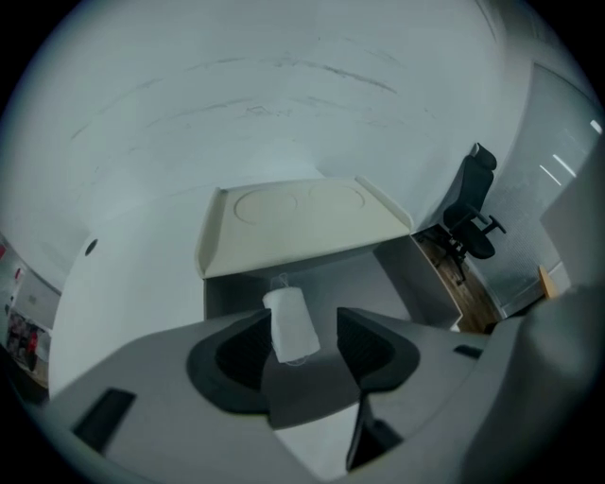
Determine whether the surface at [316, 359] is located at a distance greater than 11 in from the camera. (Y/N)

N

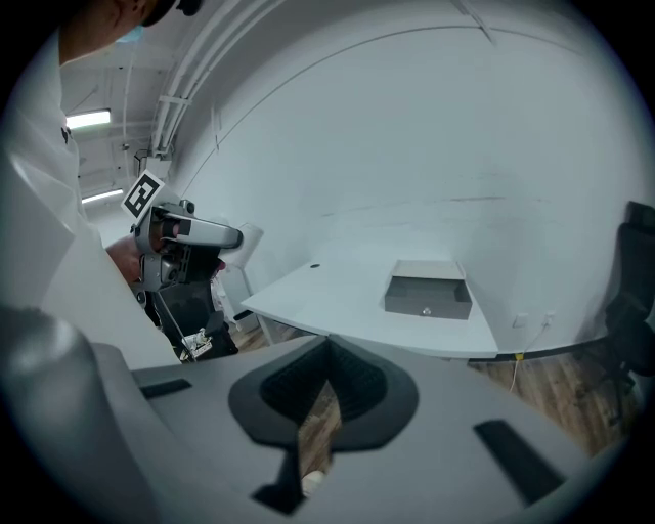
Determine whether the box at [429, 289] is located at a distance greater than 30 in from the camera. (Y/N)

N

